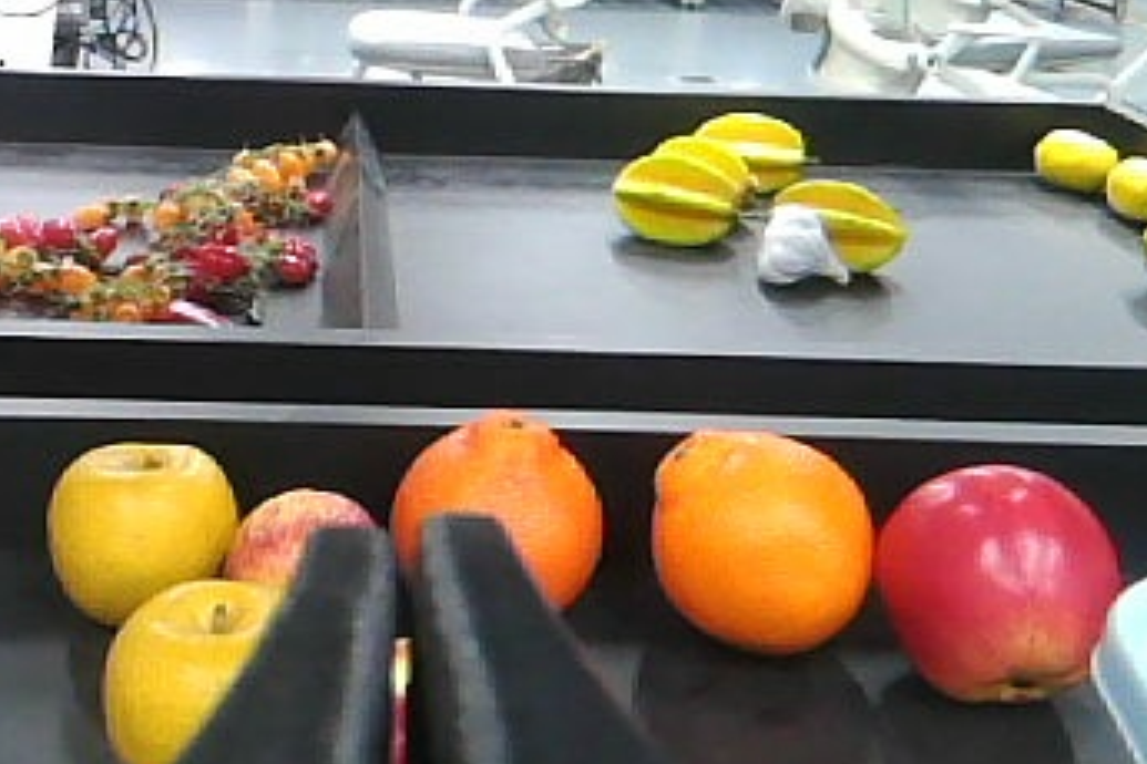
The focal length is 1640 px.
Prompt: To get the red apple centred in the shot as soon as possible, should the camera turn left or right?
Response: Right

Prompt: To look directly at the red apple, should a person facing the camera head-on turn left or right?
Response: Left

